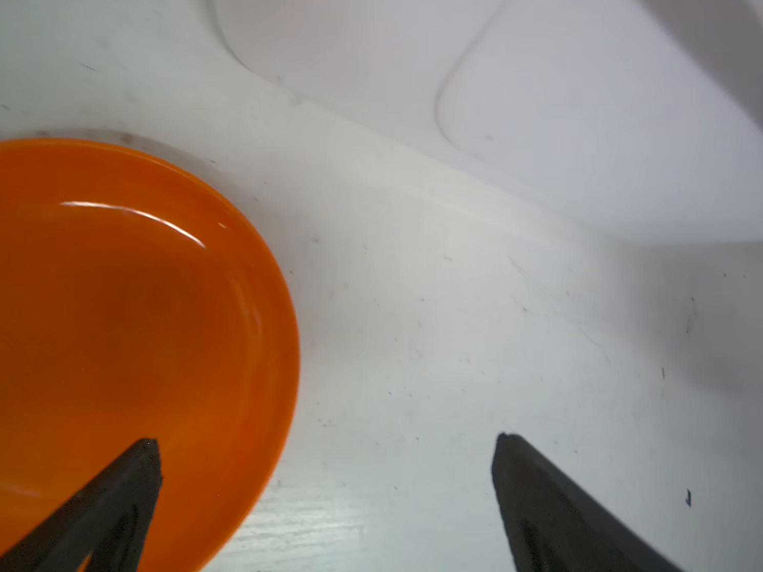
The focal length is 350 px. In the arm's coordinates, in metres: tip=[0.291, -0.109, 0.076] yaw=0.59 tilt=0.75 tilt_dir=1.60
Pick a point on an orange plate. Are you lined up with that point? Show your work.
Orange plate: pixel (58, 328)
Spot straight below the gripper: (269, 404)
Error right in the picture ≈ -0.078 m
Error up in the picture ≈ 0.031 m
Picture right, in the arm's axes = (cos(yaw), sin(yaw)) = (cos(0.59), sin(0.59)) = (0.831, 0.556)
Picture up, in the arm's axes = (-sin(yaw), cos(yaw)) = (-0.556, 0.831)
Move = error right · picture right + error up · picture up = -0.078 · (0.831, 0.556) + 0.031 · (-0.556, 0.831) = (-0.082, -0.018) m
Target = tip + move = (0.291, -0.109) + (-0.082, -0.018) = (0.209, -0.127) m
Distance to move = √((-0.082)² + (-0.018)²) = 0.084 m
Lined up (within 0.02 m)? 0.084 ≥ 0.02, so no
